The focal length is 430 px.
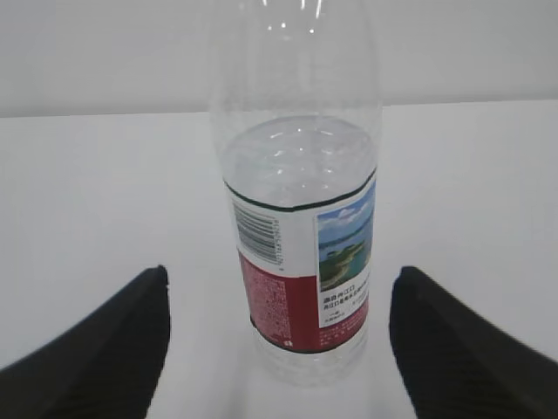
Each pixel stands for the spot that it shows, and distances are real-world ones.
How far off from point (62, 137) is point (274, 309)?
366mm

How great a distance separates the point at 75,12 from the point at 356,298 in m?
0.405

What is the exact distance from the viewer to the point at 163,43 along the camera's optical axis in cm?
44.1

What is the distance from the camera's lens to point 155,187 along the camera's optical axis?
372 mm

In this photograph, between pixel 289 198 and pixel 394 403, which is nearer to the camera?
pixel 289 198

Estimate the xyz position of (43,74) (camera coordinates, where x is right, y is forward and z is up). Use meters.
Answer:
(-0.262, 0.475, 0.131)

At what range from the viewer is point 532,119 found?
40.9 cm

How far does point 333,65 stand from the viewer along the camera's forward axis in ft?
1.447

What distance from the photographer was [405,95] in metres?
0.457

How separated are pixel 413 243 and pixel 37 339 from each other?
248 mm

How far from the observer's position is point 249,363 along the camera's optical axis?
23.7 cm

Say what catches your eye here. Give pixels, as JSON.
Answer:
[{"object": "Nongfu Spring water bottle", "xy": [301, 236]}]

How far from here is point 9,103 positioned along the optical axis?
50.1 centimetres

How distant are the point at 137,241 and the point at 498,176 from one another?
0.288 meters

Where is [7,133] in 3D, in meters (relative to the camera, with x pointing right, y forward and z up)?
(-0.297, 0.468, 0.065)

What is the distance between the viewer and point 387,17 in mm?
409

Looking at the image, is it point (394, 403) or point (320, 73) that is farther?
point (320, 73)

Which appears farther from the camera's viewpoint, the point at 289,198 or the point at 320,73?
the point at 320,73
